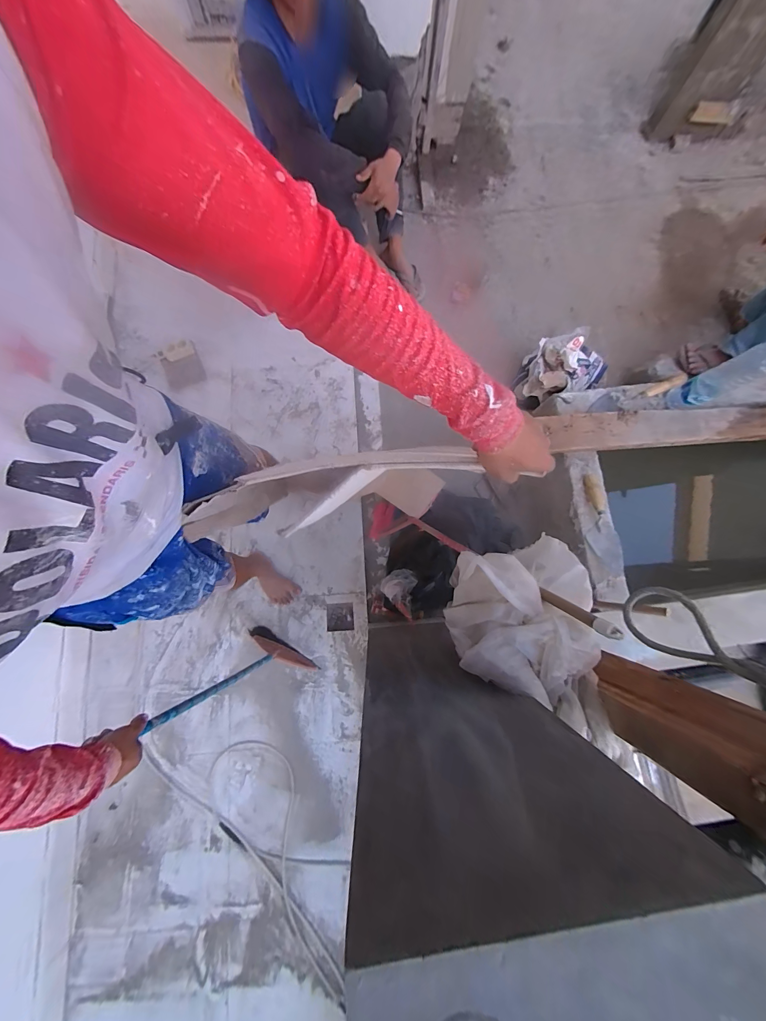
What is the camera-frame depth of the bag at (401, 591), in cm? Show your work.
Edges: (408, 570), (408, 620)
Actual span across the view ≈ 16.0 cm
Span in the image = 620 − 570 = 50 px
Focal length ≈ 340 px
Distance = focal length × actual span / span in the image = 340 × 16.0 / 50 = 108.8 cm
